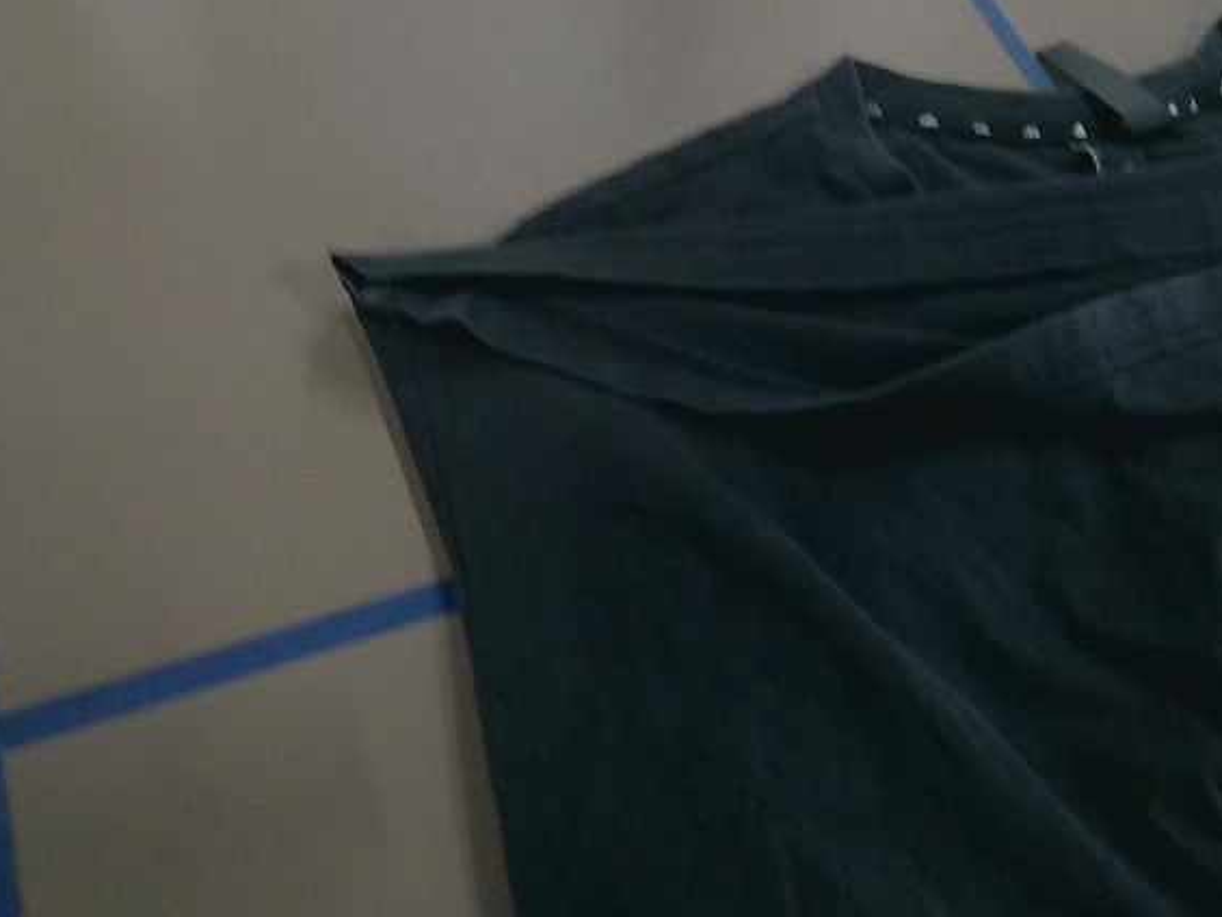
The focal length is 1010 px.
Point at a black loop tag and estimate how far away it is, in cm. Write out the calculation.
Pixel: (1140, 111)
Endpoints: (1056, 45), (1159, 126)
Size in the image = sqrt((1159 - 1056)^2 + (126 - 45)^2) = 131 px
True size ≈ 5.1 cm
Depth = focal length * true size / size in the image = 1010 * 5.1 / 131 = 39.3 cm
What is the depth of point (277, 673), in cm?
26.4
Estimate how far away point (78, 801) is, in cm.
24.5
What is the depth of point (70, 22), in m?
0.348
